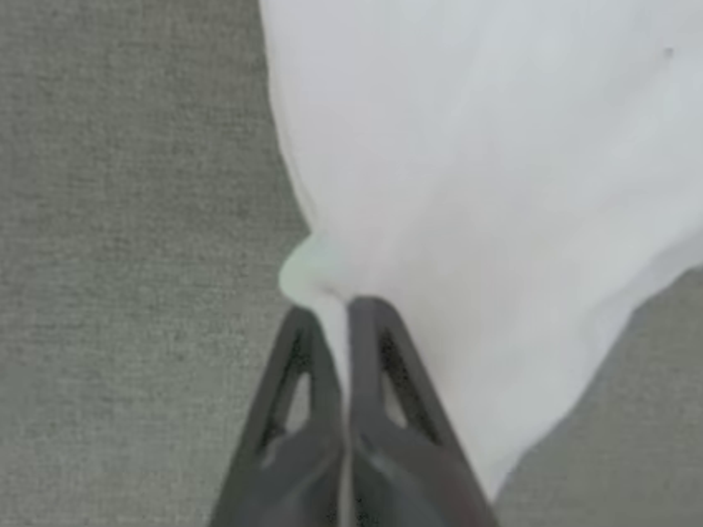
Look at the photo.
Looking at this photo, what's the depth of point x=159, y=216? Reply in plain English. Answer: Point x=159, y=216 is at a depth of 171 millimetres.
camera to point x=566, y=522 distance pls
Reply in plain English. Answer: The estimated depth of point x=566, y=522 from the camera is 205 millimetres.
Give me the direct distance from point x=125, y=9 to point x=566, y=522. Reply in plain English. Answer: The straight-line distance between point x=125, y=9 and point x=566, y=522 is 157 millimetres.
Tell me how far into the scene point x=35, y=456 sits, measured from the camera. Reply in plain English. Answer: Point x=35, y=456 has a depth from the camera of 183 millimetres.
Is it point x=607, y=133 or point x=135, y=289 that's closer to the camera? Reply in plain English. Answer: In the comparison between point x=607, y=133 and point x=135, y=289, the closer to the camera is point x=607, y=133.
